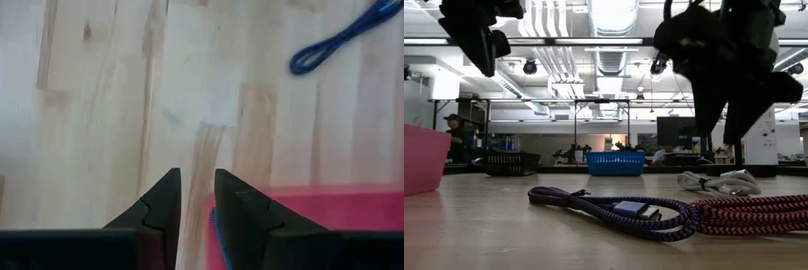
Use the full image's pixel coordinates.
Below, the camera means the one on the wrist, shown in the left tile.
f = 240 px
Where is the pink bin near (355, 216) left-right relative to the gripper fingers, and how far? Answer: Around 0.189 m right.
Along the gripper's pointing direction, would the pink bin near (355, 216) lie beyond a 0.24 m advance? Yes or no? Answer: No.
